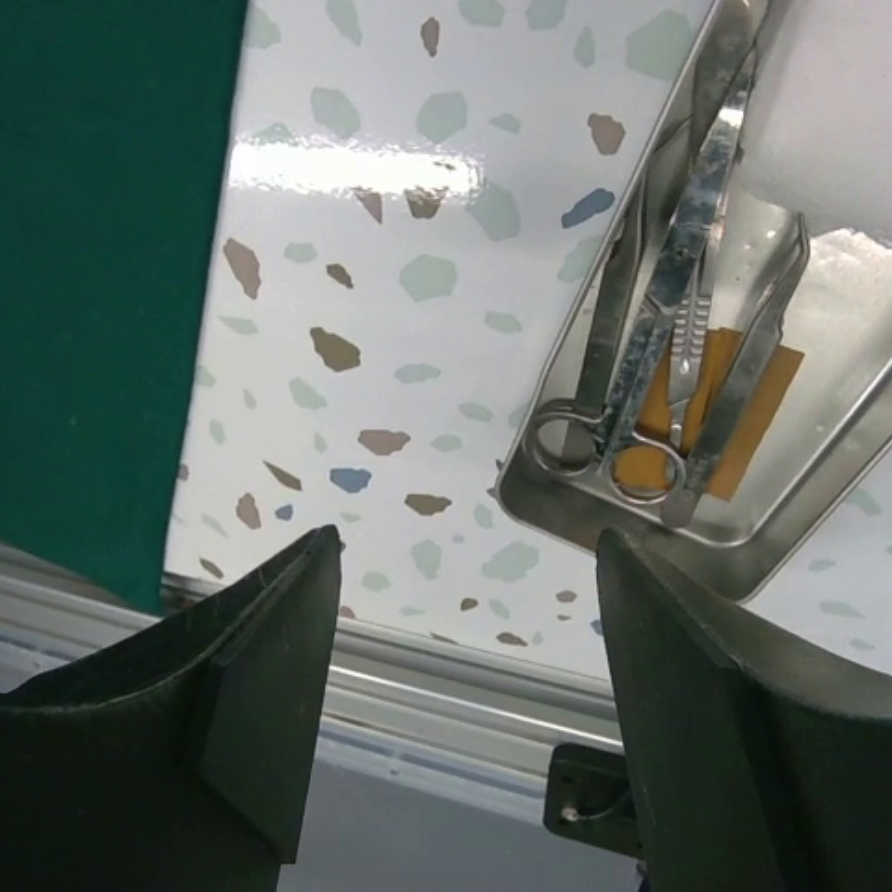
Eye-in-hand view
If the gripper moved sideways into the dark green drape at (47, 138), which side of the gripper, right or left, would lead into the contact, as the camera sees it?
left
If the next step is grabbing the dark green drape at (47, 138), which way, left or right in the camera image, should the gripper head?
left
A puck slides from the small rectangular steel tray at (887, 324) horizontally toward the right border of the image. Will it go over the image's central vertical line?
no
